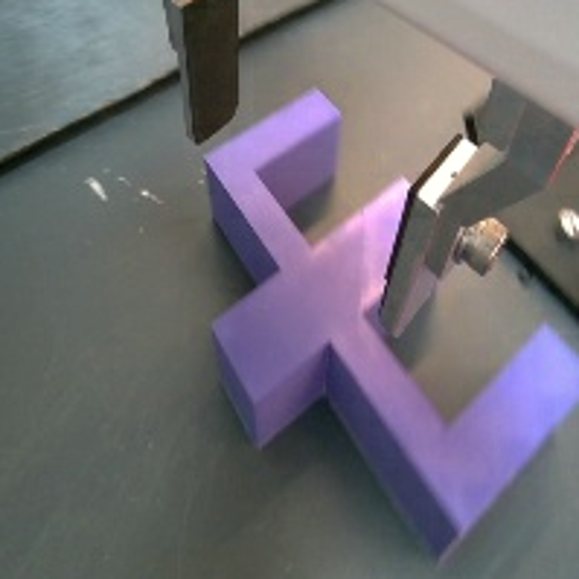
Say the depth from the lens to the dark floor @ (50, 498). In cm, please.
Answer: 16.8
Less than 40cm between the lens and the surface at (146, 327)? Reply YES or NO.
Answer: YES
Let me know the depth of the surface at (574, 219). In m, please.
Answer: 0.219
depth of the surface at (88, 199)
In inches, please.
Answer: 9.5
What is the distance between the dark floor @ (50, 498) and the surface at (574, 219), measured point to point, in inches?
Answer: 9.7
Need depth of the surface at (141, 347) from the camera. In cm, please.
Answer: 20.0
